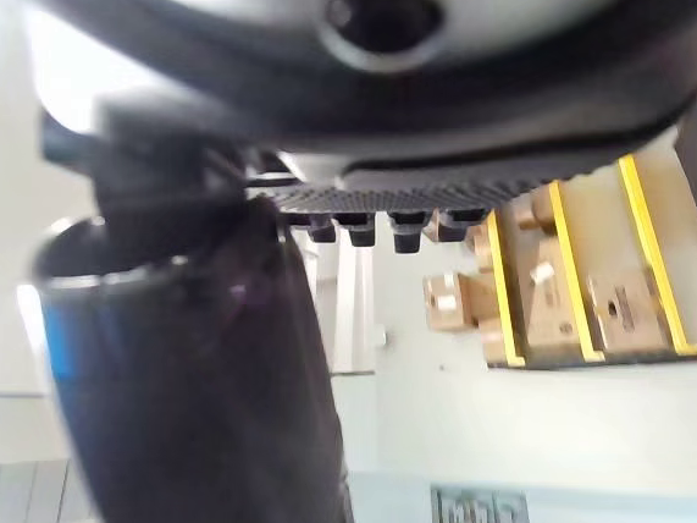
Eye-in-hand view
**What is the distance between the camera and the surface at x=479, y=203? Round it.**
I'd estimate 8 cm.

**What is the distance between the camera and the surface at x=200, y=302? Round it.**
I'd estimate 5 cm.

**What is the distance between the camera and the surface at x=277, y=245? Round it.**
I'd estimate 6 cm.

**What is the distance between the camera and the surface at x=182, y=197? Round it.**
I'd estimate 5 cm.

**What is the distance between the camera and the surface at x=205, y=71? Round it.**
I'd estimate 5 cm.

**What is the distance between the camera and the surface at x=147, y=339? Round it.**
I'd estimate 5 cm.

